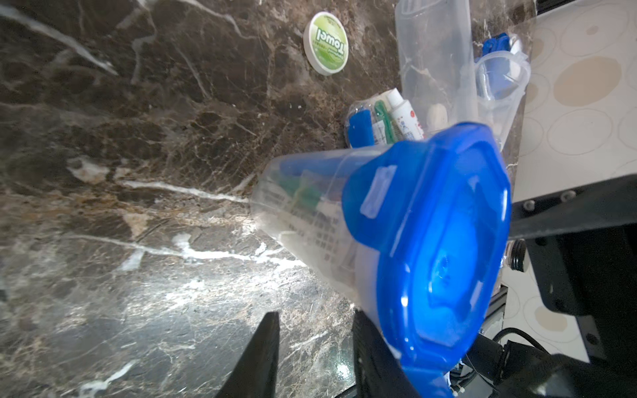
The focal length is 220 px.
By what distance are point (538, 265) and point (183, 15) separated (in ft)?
0.949

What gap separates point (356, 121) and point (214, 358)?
0.730ft

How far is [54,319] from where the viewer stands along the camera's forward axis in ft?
0.411

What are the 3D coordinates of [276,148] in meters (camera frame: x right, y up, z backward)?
(-0.034, 0.041, -0.192)

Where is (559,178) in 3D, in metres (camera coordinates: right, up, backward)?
(0.628, 0.048, -0.572)

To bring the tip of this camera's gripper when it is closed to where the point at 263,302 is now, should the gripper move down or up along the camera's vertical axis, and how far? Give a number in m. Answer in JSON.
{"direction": "down", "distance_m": 0.037}

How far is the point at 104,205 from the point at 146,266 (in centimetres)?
4.3

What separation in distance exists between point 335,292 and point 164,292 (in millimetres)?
163

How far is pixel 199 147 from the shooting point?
158mm

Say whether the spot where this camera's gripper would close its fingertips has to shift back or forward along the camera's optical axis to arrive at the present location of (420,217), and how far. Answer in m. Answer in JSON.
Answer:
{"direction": "back", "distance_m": 0.032}

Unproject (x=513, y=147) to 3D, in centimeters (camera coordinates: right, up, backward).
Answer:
(49.6, 12.1, -55.6)

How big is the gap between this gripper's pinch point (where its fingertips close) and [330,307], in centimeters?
16.6

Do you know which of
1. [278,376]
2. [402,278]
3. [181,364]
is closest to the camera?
[402,278]

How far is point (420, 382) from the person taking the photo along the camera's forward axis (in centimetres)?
7.6

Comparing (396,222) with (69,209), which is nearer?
(396,222)

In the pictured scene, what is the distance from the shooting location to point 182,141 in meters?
0.152

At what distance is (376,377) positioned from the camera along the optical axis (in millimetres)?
65

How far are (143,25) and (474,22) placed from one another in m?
0.480

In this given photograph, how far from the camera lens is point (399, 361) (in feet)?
0.228

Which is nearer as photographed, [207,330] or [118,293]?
[118,293]

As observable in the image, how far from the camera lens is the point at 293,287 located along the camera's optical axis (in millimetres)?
217

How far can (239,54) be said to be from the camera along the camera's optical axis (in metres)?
0.167

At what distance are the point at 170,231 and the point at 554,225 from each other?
0.225 m

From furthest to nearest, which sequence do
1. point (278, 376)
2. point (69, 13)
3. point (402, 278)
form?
1. point (278, 376)
2. point (69, 13)
3. point (402, 278)

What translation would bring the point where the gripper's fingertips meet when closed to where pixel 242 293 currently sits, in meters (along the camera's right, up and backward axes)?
(-0.062, -0.024, -0.092)

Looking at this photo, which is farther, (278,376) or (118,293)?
(278,376)

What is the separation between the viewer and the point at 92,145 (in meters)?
0.127
